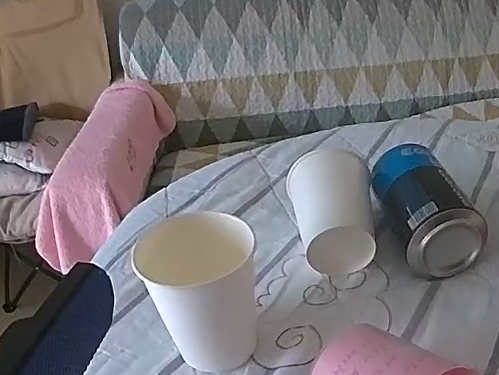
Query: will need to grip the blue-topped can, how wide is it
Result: About 58 millimeters.
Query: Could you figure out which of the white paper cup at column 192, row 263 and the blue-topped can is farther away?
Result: Looks like the blue-topped can.
